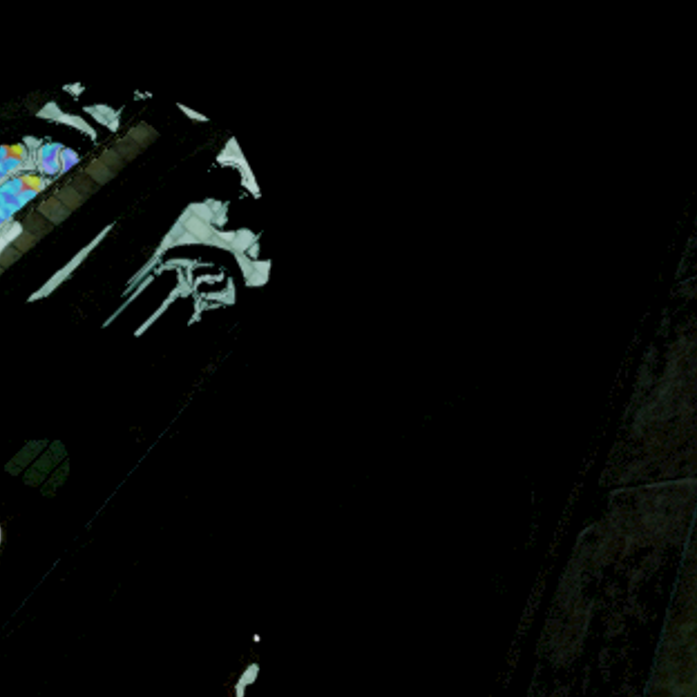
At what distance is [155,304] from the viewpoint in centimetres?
2898

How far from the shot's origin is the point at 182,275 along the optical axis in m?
22.1

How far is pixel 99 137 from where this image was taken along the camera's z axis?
22.1 m

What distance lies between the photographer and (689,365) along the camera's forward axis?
51.8 inches

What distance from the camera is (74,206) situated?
15171 mm

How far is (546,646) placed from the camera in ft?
3.54

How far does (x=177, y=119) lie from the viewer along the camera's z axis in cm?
1642
